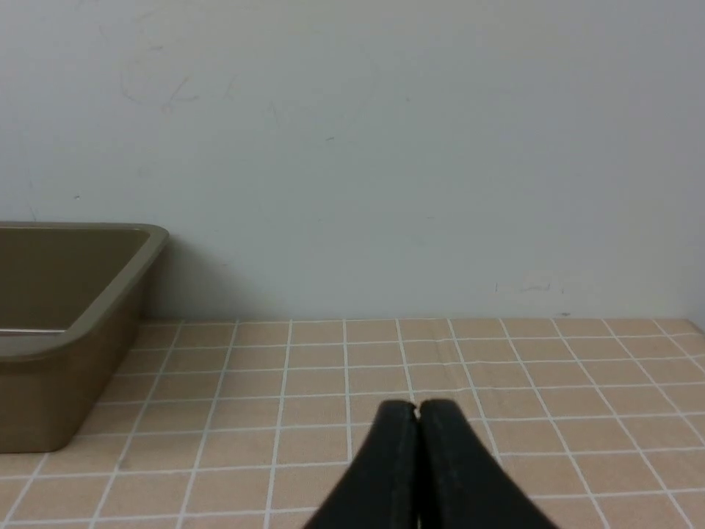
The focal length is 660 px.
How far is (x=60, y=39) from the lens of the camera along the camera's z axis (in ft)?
1.793

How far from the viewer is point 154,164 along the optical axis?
1.903 feet

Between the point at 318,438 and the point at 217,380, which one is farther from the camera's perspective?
the point at 217,380

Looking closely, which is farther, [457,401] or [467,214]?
[467,214]

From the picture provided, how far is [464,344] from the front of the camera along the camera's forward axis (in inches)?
22.65

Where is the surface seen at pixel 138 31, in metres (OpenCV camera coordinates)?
(-0.168, -0.184, 0.543)

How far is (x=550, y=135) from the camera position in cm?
56.2

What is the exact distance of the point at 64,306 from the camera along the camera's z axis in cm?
59.8

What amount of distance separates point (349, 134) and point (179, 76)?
0.144 metres

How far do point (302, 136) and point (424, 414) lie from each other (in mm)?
483

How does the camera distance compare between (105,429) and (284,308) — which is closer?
(105,429)

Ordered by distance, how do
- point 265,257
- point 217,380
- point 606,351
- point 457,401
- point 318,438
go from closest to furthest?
point 318,438 → point 457,401 → point 217,380 → point 606,351 → point 265,257

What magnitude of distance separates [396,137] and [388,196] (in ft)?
0.172

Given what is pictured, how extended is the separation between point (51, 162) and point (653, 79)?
1.664 feet

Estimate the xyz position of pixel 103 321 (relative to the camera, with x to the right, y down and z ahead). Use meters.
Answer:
(-0.151, 0.035, 0.418)

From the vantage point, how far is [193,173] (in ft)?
1.910

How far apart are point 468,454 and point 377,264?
0.517 meters

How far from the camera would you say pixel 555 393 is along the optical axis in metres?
0.501

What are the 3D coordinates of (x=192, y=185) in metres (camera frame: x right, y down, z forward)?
(-0.137, -0.068, 0.586)

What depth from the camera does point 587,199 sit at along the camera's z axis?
0.582 m

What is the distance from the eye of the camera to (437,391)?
50.5 centimetres

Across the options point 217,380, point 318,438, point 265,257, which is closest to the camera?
point 318,438

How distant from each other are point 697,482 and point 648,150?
28.7 centimetres
